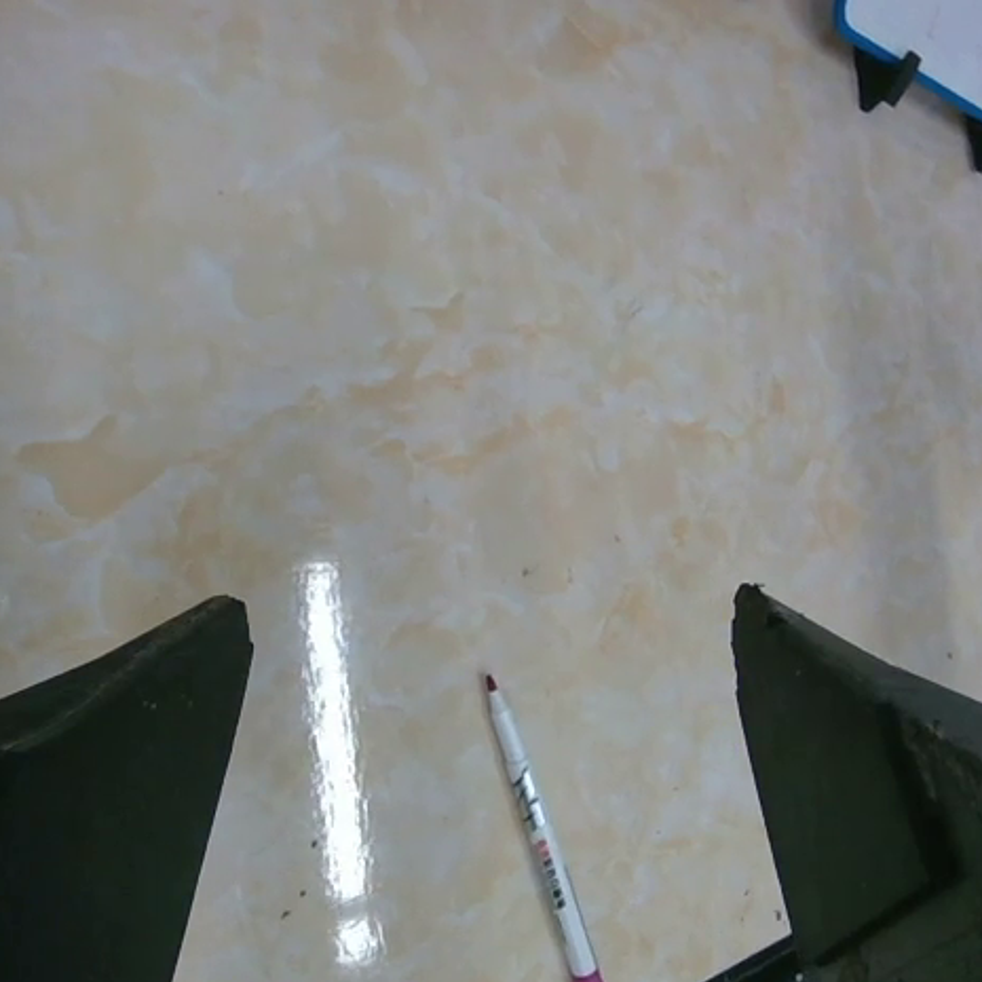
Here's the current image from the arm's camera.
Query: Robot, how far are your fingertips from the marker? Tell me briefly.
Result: The marker is located 23.6 centimeters from the end effector's fingertips.
